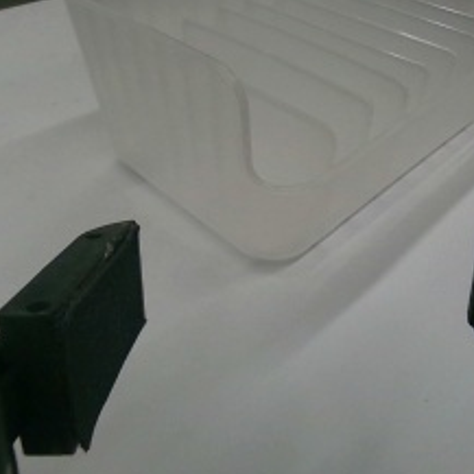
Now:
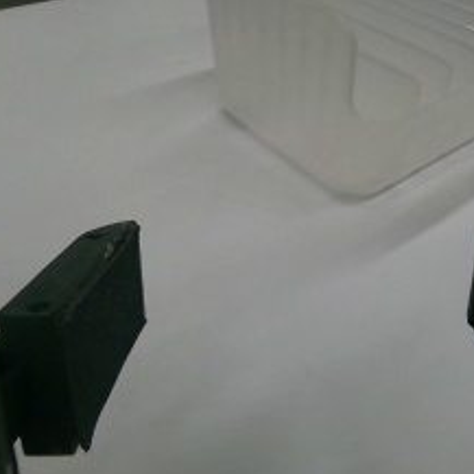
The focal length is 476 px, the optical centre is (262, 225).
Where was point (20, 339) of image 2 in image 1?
on the gripper
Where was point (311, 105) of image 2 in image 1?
[208, 166]
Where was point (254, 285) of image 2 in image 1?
[152, 401]
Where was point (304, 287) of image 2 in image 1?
[214, 396]
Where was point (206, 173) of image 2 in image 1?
hidden
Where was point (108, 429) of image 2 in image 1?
out of view
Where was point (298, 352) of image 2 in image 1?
out of view
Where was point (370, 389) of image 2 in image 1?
out of view
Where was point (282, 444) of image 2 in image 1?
out of view
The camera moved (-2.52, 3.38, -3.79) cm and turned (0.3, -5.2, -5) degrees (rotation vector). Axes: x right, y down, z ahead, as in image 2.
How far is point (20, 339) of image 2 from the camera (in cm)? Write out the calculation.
Same point in image 1: it moves with the camera, so can't triangulate
Estimated depth ≈ 6.6 cm
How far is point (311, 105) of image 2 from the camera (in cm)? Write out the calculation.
Same point in image 1: (208, 166)
Lens distortion: small
With the camera's turn undone = (208, 166) rotated by (-0.3, 5.2, 5) degrees = (257, 166)
Disparity in y = 166 - 105 = 61 px
Pixels from centre = 166 - 225 = -59 px
Depth = (focal length × move down - pixels from centre × move ahead) / disparity = (476 × 3.38 - (-59) × (-3.79)) / 61 = (1608.88 - 223.61) / 61 = 1385.27 / 61 = 22.7 cm
